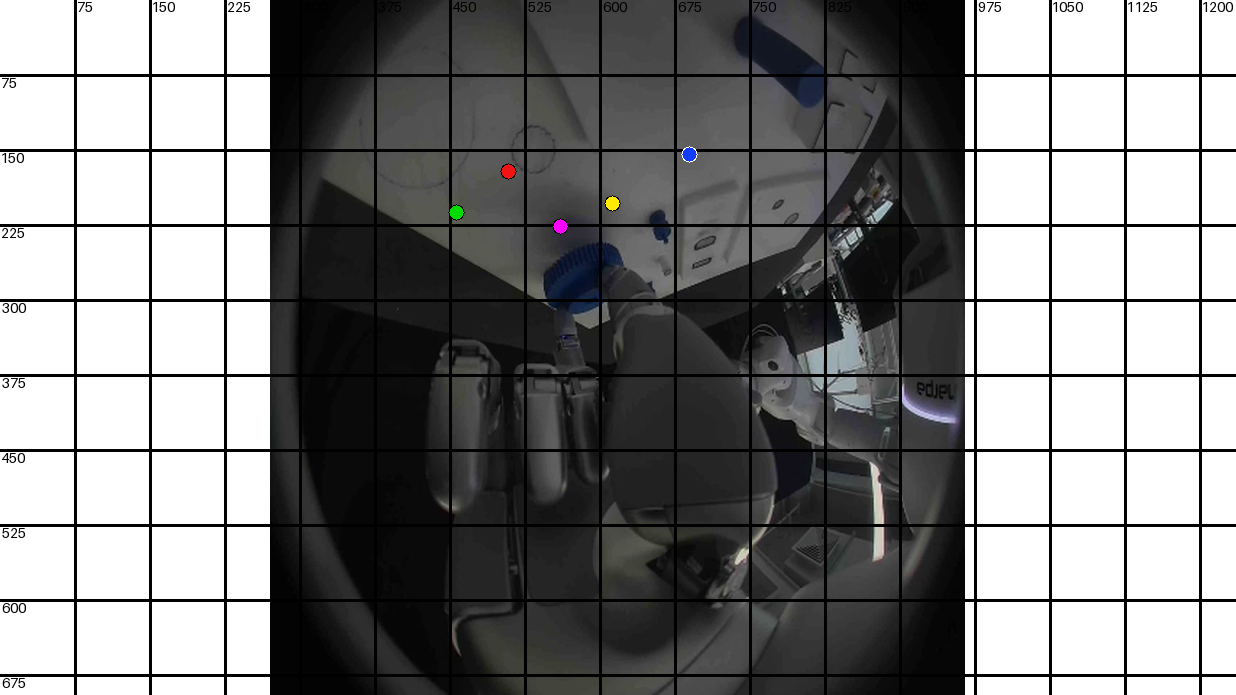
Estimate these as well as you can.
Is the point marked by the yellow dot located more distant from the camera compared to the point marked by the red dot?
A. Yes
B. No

A

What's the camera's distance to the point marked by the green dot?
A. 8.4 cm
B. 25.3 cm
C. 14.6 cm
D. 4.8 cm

A

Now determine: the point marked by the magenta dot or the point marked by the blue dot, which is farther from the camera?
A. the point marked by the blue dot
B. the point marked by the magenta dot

B

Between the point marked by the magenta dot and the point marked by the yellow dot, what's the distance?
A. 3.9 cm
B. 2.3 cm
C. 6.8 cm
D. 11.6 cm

A

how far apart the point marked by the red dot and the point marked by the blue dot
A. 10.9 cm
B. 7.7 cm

A

